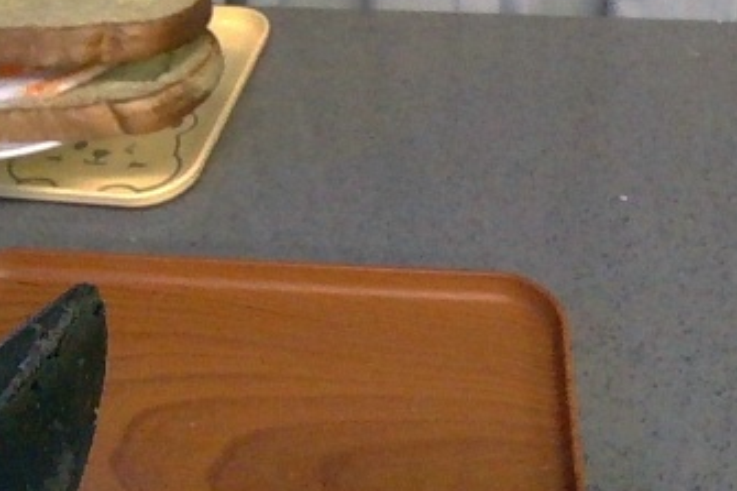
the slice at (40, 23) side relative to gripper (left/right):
Left
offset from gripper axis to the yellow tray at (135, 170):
Left 16.3 centimetres / down 21.6 centimetres
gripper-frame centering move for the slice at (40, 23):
Left 19.3 centimetres / down 11.5 centimetres
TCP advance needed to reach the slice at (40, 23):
33.9 centimetres
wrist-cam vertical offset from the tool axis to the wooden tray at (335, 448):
Down 22.7 centimetres
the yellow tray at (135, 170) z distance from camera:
51.5 centimetres
